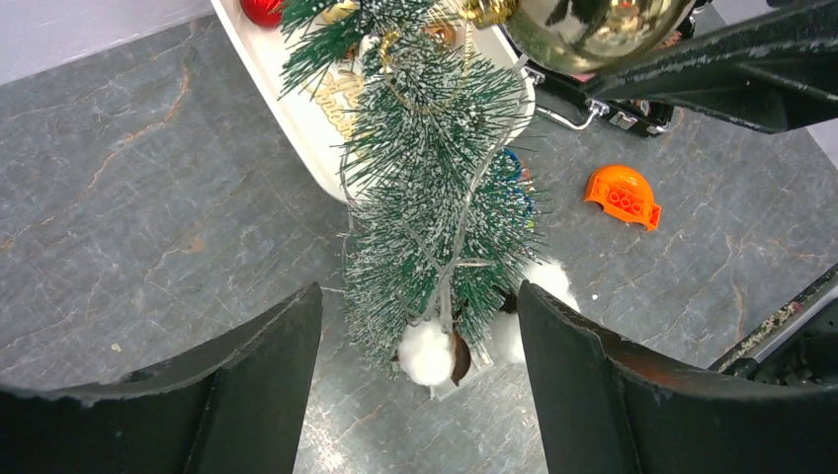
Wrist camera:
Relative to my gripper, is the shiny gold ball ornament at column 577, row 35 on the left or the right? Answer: right
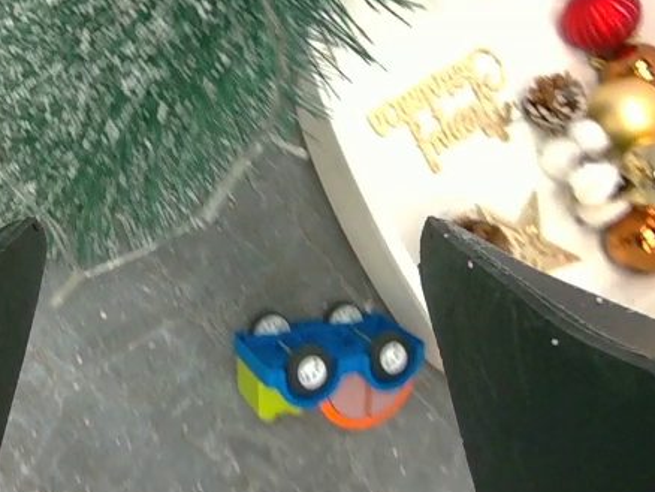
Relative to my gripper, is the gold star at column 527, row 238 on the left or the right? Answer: right
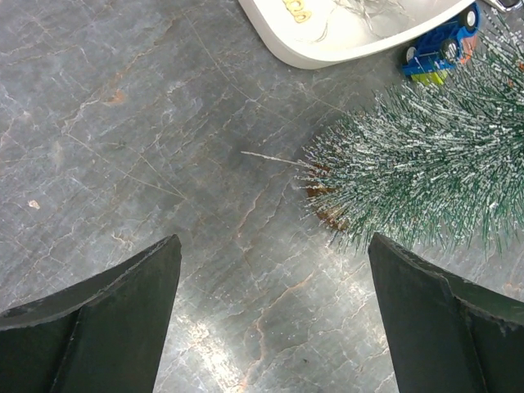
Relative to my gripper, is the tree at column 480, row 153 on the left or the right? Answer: right
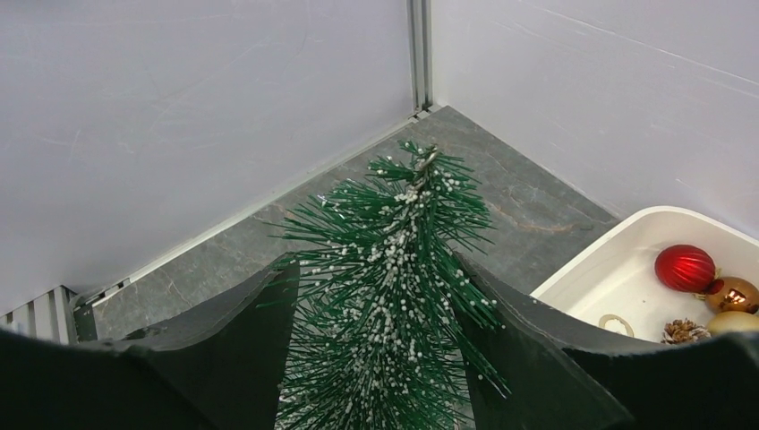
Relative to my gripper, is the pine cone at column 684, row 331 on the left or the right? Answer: right
